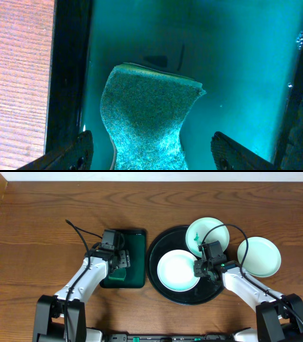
Query: Determine how far the end effector tips are from the green sponge at (147,117). [inches] Digits only.
Result: 0.6
